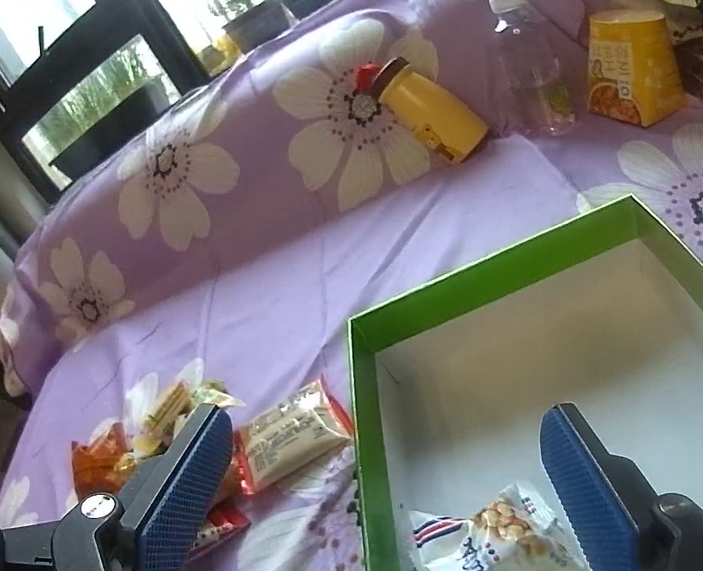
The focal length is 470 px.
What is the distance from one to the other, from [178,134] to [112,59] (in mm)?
824

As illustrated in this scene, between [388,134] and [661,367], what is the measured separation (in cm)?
43.2

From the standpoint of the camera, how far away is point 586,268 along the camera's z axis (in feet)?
0.930

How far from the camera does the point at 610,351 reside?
26.5 cm

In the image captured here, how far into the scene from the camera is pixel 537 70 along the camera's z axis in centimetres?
45.2

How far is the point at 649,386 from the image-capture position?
0.768 ft

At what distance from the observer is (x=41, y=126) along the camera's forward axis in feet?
4.150

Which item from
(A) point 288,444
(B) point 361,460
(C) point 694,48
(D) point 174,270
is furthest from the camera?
(D) point 174,270

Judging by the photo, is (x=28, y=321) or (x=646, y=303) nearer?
(x=646, y=303)

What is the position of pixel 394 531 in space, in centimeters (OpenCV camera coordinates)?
(1.9, 12.2, 21.2)

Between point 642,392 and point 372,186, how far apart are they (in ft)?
1.375

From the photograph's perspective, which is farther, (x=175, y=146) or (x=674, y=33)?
(x=175, y=146)

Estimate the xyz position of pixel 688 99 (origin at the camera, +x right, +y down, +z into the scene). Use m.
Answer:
(0.374, -0.211, 0.404)

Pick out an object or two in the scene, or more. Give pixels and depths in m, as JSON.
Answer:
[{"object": "green box", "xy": [362, 448], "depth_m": 0.230}, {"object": "white peanut packet", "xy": [488, 557], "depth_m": 0.179}]

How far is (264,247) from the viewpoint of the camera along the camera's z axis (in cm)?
61.1

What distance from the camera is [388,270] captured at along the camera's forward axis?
0.440 metres

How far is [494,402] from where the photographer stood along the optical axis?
11.25 inches

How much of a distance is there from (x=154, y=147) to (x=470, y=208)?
48.6cm
